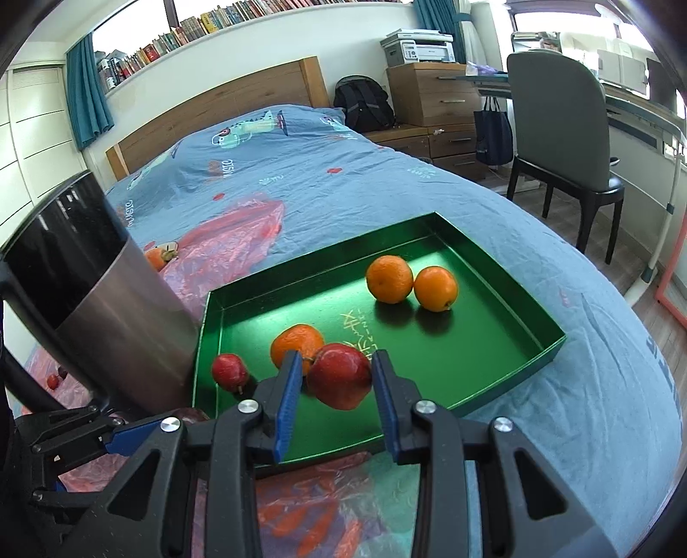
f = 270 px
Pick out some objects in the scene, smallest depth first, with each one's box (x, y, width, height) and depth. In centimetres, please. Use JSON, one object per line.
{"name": "green tray", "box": [193, 213, 372, 248], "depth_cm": 19.5}
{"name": "orange fruit", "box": [270, 324, 55, 51], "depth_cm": 20.0}
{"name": "orange fruit", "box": [414, 266, 45, 46], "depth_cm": 21.4}
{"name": "orange fruit", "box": [365, 255, 48, 49], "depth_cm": 23.1}
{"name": "pink plastic bag", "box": [27, 197, 257, 294], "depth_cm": 41.1}
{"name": "dark blue tote bag", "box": [474, 97, 40, 69], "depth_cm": 114.1}
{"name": "wooden drawer cabinet", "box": [387, 62, 94, 64], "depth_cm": 115.8}
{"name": "black backpack", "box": [334, 75, 61, 58], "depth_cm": 129.7}
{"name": "wooden drawer cabinet", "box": [379, 135, 52, 23], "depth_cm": 136.0}
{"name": "wooden drawer cabinet", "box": [432, 153, 55, 28], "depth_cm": 147.0}

